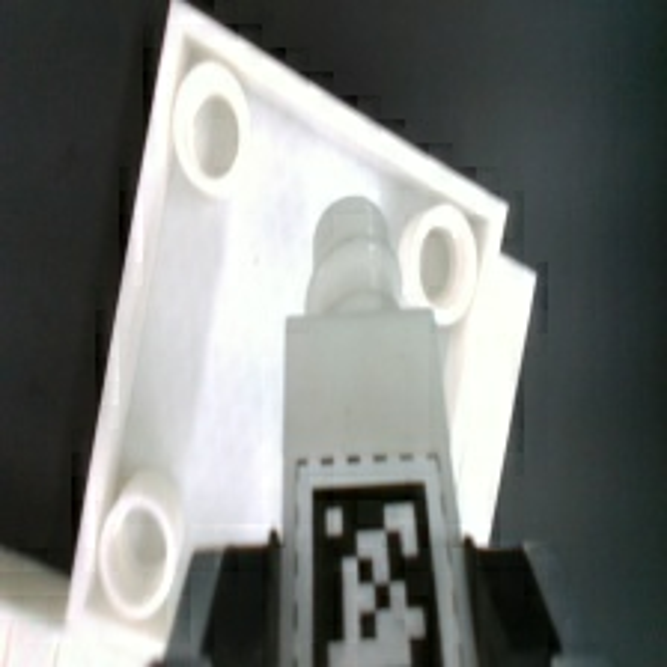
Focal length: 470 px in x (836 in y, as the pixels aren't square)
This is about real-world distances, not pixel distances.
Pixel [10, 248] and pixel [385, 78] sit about 19.1 cm from each other.
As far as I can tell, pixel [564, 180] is 26.5 cm from the camera.
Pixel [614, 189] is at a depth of 26.9 cm.
